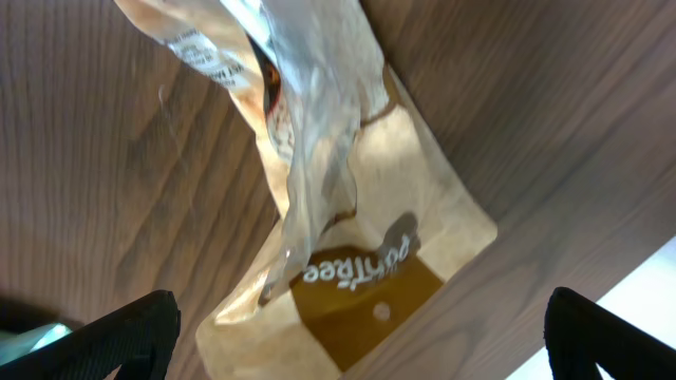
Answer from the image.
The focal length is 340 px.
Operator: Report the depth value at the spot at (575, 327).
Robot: Depth: 0.079 metres.
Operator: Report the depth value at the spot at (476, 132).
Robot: Depth: 0.172 metres.
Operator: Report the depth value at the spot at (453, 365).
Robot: Depth: 0.316 metres.
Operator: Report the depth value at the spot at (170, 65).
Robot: Depth: 0.132 metres.
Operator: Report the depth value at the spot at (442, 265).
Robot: Depth: 0.180 metres.
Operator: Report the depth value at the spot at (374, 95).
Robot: Depth: 0.123 metres.
